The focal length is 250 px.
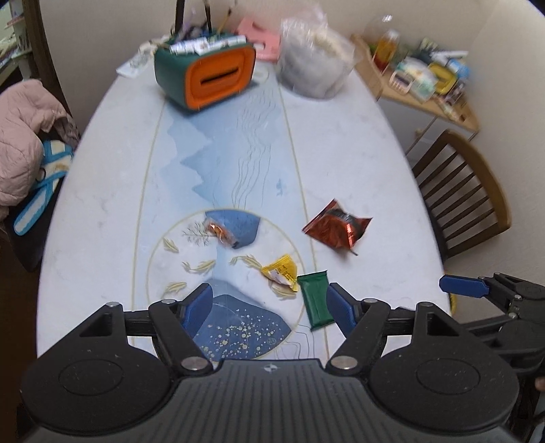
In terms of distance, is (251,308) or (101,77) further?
(101,77)

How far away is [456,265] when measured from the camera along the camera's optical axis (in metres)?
0.977

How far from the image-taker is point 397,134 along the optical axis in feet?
2.795

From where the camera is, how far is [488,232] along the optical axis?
716mm

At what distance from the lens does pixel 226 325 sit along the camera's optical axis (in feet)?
1.146

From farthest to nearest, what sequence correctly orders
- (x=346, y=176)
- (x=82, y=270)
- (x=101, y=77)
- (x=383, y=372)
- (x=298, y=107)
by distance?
1. (x=101, y=77)
2. (x=298, y=107)
3. (x=346, y=176)
4. (x=82, y=270)
5. (x=383, y=372)

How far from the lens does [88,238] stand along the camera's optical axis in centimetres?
35.4

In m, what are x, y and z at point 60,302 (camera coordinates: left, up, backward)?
(0.340, -0.122, -0.298)

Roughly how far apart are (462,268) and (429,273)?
2.487 feet

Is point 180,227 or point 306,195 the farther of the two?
point 306,195

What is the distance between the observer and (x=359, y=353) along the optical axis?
0.063 m

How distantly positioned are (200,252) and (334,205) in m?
0.246

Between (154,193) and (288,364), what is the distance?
42.2 centimetres

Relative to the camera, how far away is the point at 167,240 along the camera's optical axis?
1.265 feet

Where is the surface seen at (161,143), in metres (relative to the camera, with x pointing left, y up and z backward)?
(0.220, 0.170, -0.465)

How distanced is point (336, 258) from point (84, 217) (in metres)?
0.455

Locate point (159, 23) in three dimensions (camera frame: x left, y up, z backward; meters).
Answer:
(0.404, 0.745, -0.640)

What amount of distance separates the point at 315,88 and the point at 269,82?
13.0 centimetres

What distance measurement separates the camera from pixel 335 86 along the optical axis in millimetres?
605

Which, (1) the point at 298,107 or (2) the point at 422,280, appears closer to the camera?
(2) the point at 422,280

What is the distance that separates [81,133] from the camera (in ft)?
3.318

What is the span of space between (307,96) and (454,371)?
0.689 metres

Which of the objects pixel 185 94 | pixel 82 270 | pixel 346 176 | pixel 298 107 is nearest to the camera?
pixel 82 270
